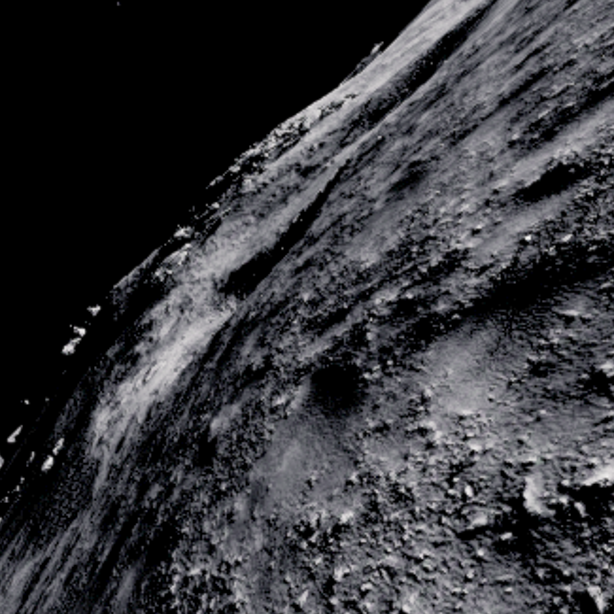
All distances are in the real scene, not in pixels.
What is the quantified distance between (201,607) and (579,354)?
262 centimetres

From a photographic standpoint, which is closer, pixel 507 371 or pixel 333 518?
pixel 507 371

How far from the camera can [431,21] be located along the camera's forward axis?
44.7m

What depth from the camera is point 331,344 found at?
17.4ft

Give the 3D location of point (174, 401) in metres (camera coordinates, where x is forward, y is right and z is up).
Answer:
(11.83, -2.70, -1.91)

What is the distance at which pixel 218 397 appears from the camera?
26.0 feet

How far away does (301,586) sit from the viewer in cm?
282

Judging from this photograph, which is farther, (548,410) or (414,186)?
(414,186)

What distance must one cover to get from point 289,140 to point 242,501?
1465 inches

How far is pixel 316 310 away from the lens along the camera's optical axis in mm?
6740

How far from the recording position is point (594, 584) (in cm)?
173

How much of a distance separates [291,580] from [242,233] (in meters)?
29.0

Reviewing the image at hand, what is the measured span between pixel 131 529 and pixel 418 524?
5493mm

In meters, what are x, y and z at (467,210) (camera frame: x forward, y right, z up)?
(5.06, 1.24, 0.76)

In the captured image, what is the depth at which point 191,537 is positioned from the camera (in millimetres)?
4761

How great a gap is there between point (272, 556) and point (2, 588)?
603 inches

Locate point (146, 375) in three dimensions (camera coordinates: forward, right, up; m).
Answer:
(21.31, -5.91, -2.50)

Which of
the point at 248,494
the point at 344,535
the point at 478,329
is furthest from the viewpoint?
the point at 248,494

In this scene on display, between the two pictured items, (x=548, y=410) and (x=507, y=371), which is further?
(x=507, y=371)

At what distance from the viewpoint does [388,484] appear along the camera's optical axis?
9.48 feet

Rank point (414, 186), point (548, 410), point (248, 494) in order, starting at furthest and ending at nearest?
point (414, 186)
point (248, 494)
point (548, 410)

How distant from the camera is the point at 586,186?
145 inches

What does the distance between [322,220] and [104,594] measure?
764cm
